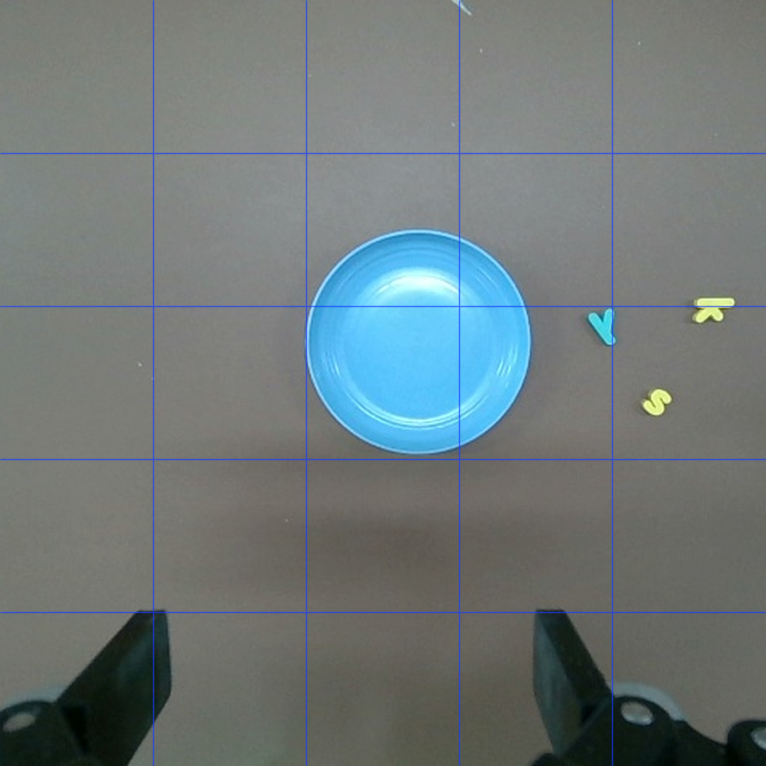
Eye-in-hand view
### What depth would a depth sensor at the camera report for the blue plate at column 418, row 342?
56.4 cm

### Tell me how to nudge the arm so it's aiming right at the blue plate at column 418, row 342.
right: 3.3 cm and up: 7.0 cm

